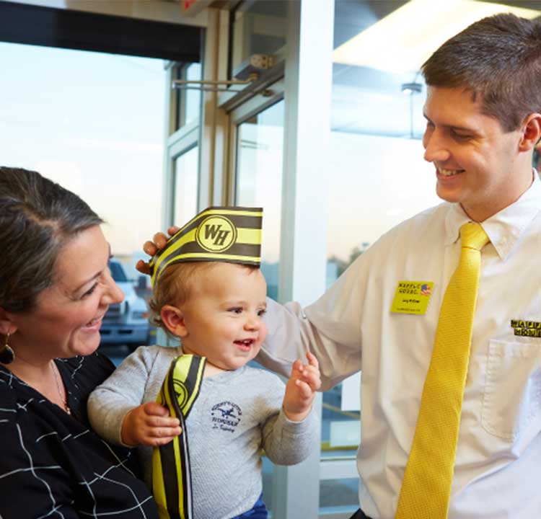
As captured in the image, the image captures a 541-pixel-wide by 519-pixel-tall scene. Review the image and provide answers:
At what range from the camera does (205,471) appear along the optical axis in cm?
153

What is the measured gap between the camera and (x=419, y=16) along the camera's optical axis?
2.96 meters

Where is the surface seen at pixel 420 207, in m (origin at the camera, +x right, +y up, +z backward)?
(0.64, 0.22, -3.10)

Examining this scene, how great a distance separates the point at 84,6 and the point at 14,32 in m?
0.42

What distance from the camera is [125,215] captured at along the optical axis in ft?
13.6

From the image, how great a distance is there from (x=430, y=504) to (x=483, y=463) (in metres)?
0.15

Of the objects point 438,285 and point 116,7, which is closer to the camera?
point 438,285

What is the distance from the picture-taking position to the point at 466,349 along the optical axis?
160cm

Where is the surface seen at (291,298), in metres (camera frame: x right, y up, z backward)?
(0.08, -0.15, -2.84)

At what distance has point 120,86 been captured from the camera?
4.14m

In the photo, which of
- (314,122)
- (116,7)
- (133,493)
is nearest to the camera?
(133,493)

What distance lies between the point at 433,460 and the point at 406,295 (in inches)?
15.8

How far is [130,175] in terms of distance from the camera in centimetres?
416

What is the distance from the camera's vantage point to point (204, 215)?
167cm

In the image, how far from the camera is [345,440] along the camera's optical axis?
3.17 m

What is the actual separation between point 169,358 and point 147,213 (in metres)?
2.59

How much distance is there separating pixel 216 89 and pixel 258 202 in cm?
67

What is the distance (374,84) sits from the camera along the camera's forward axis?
304 centimetres

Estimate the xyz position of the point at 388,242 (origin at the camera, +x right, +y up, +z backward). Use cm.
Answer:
(31, 4, -192)

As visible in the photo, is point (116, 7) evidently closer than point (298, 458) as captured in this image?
No

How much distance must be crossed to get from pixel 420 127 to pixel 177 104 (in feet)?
5.80

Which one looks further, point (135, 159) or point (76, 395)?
point (135, 159)

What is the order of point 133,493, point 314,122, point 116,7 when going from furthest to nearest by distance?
point 116,7, point 314,122, point 133,493
